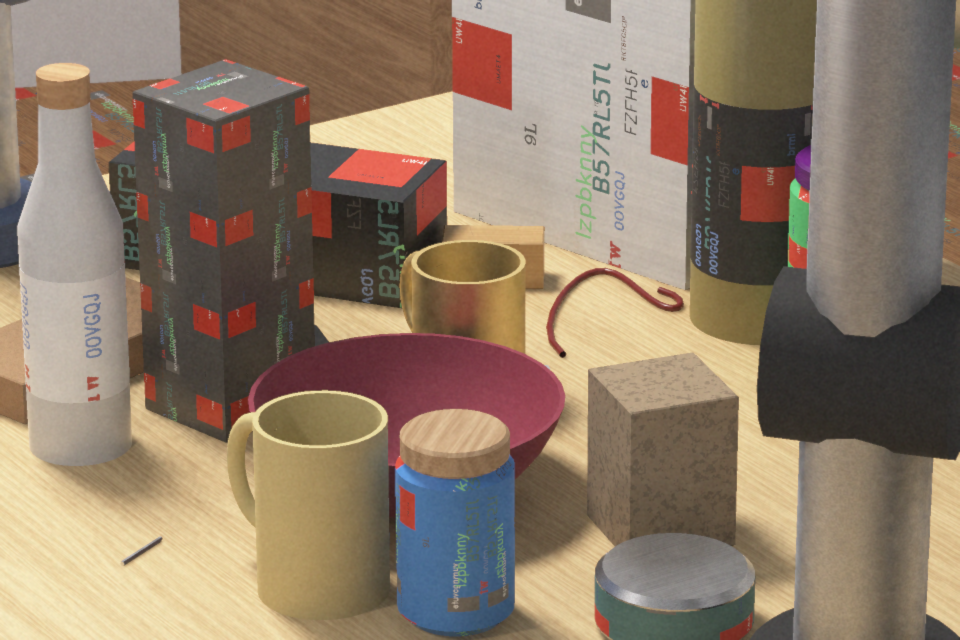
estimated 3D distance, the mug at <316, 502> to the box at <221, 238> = 0.24 metres
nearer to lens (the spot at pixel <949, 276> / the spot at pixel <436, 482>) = the spot at pixel <436, 482>
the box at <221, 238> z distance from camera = 2.28 metres
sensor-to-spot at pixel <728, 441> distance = 2.18 metres
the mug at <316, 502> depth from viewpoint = 2.10 metres
